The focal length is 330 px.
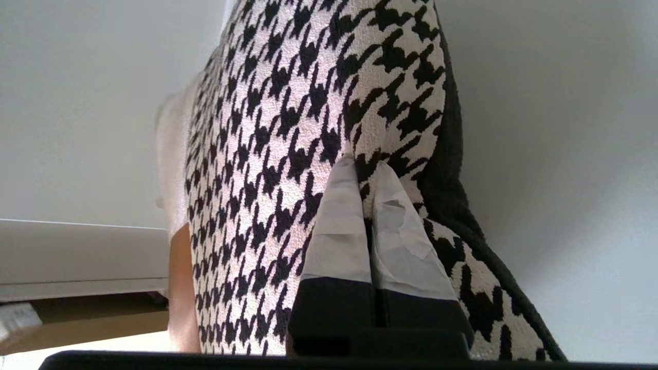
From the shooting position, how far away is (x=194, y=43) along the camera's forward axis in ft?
1.90

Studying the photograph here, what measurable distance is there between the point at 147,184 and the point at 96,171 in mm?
76

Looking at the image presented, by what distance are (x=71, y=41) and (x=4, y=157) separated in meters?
0.18

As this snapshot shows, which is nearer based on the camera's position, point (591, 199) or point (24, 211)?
point (591, 199)

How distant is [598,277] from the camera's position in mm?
203

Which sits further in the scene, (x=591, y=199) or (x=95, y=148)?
(x=95, y=148)

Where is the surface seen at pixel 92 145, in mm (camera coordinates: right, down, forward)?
(-363, -61, 495)

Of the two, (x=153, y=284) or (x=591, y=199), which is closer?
(x=591, y=199)

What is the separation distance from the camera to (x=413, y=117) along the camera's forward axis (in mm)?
158

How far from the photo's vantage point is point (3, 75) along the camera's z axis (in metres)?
0.42

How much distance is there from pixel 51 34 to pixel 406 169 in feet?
1.77

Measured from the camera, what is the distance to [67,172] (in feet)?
1.57

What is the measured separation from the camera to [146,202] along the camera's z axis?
1.837 ft

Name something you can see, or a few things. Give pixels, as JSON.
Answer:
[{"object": "houndstooth cloth", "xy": [288, 103]}]

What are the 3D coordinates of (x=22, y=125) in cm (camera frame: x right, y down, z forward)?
(-41.6, -8.1, 43.8)

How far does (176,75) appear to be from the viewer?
56.8 cm

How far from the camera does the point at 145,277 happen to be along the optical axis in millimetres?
582

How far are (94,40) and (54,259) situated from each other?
332mm
